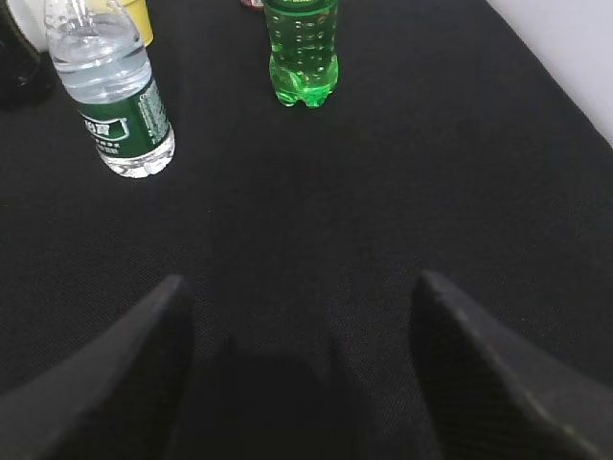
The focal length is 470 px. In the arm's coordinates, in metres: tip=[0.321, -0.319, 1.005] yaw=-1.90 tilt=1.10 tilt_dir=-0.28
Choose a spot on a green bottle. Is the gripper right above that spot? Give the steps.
Green bottle: pixel (304, 53)
Where the gripper would land: (326, 442)
Offset right in the image ≈ -0.003 m
Offset up in the image ≈ 0.259 m
Image right, in the arm's axes = (cos(yaw), sin(yaw)) = (cos(-1.90), sin(-1.90)) = (-0.323, -0.946)
Image up, in the arm's axes = (-sin(yaw), cos(yaw)) = (0.946, -0.323)
Move = offset right × image right + offset up × image up = -0.003 × (-0.323, -0.946) + 0.259 × (0.946, -0.323) = (0.246, -0.081) m
Goal = tip + move = (0.321, -0.319) + (0.246, -0.081) = (0.567, -0.400) m
Distance to move = √(0.246² + (-0.081)²) = 0.259 m
Lined up (within 0.02 m)? 0.259 ≥ 0.02, so no
